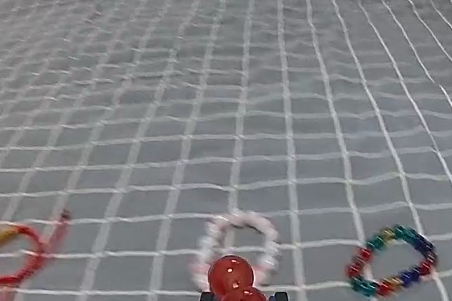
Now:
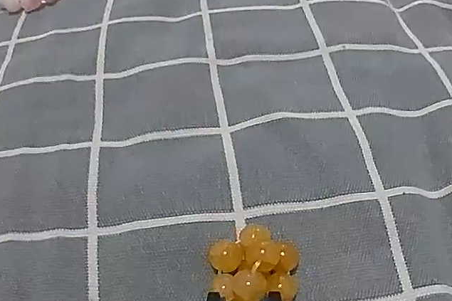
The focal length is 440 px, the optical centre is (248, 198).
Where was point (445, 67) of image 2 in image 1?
out of view
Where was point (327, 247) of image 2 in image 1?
out of view
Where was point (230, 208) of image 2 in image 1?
out of view
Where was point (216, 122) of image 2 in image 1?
out of view
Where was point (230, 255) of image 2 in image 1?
out of view
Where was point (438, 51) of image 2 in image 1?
out of view
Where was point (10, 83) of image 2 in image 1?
out of view
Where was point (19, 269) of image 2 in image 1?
out of view
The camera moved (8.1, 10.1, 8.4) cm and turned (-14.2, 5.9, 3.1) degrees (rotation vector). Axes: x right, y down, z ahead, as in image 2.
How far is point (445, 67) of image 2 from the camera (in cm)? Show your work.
In image 1: out of view, so can't triangulate
Depth by eye ≈ 18.3 cm
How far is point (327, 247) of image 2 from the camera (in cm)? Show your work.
In image 1: out of view, so can't triangulate
Depth by eye ≈ 13.8 cm
